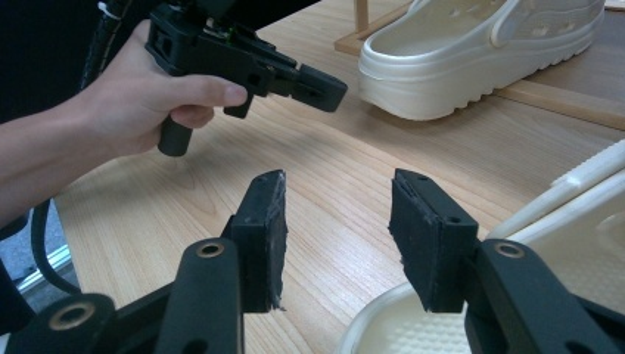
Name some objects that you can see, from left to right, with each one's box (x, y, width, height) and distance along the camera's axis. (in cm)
- wooden rack: [335, 0, 290, 130]; 23.4 cm
- white clog: [358, 0, 246, 121]; 23.3 cm

